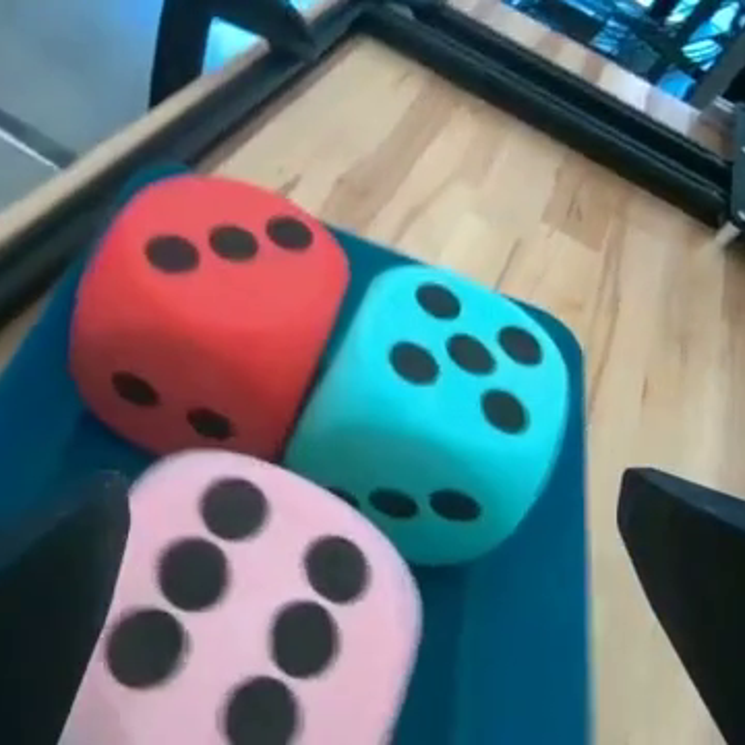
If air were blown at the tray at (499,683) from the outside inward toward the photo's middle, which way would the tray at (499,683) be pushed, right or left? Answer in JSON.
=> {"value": "left"}
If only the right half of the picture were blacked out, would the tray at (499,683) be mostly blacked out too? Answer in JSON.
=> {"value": "yes"}
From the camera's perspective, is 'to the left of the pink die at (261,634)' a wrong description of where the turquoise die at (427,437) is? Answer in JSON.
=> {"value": "yes"}
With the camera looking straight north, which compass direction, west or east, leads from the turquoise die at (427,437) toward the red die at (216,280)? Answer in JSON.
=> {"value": "west"}
